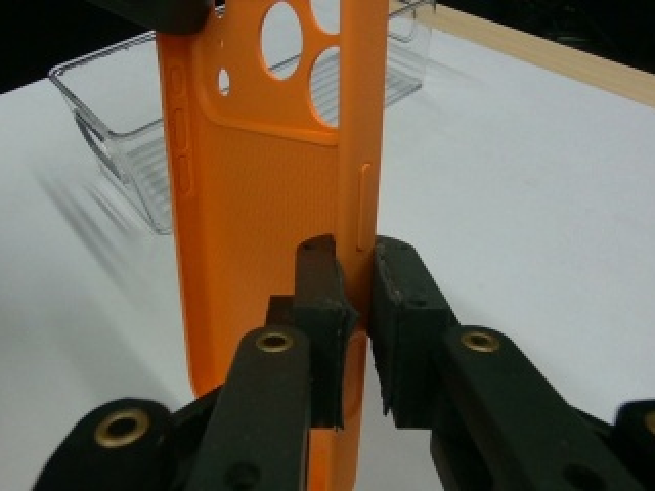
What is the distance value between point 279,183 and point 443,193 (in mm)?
197

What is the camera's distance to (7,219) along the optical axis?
27.6 centimetres

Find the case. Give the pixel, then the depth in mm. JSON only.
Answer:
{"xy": [260, 205], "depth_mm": 122}

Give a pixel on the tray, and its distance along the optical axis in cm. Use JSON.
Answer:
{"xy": [127, 113], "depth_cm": 33.6}

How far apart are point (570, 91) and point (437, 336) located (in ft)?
1.209

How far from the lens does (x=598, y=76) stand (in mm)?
415

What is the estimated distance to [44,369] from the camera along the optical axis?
210 millimetres

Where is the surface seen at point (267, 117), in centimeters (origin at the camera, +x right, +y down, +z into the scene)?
(-1.4, -3.1, 10.6)

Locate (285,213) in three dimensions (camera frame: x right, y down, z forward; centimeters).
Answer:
(-1.1, -0.8, 11.5)

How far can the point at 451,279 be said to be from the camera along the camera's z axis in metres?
0.243

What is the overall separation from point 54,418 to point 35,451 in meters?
0.014

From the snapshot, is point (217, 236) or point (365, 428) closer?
point (217, 236)

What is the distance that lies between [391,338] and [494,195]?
0.233 meters

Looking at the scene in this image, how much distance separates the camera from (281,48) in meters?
0.421

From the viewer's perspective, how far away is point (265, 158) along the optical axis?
0.367 ft

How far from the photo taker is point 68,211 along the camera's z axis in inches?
11.09

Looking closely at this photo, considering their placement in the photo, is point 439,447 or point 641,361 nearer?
point 439,447

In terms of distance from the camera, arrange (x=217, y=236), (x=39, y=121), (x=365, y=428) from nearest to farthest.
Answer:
(x=217, y=236) → (x=365, y=428) → (x=39, y=121)

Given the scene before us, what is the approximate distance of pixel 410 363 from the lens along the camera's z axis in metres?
0.078
